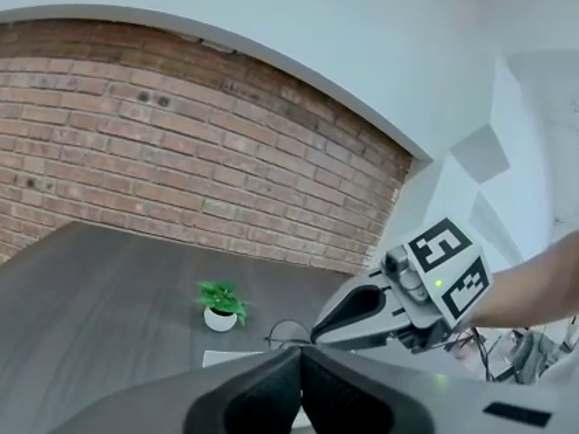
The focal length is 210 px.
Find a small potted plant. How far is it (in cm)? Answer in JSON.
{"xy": [218, 299], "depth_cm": 36.7}
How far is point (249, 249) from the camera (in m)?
0.810
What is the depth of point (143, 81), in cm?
47.0
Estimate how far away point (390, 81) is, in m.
0.614
